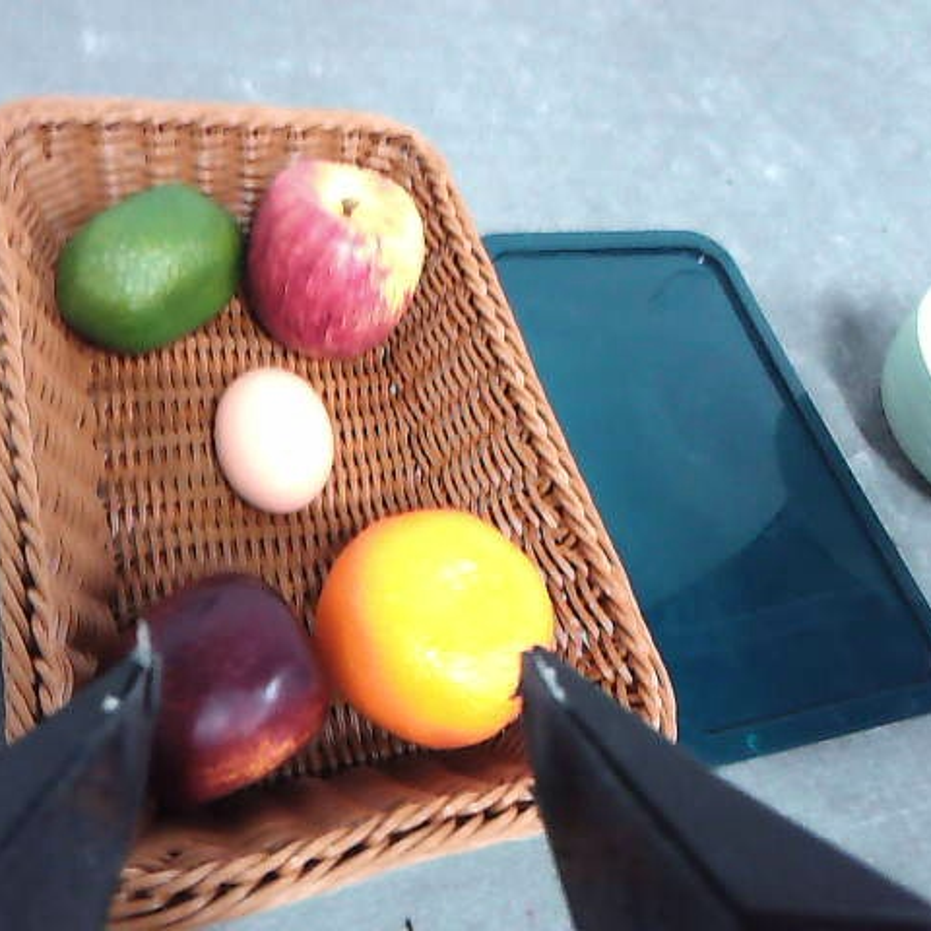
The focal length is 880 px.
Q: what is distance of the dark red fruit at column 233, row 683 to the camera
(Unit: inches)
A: 9.7
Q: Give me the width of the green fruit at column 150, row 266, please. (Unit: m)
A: 0.053
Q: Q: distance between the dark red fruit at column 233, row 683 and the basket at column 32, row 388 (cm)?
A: 12.0
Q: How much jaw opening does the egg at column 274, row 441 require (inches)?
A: 1.8
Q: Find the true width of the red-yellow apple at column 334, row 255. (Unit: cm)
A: 6.9
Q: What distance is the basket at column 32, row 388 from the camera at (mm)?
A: 289
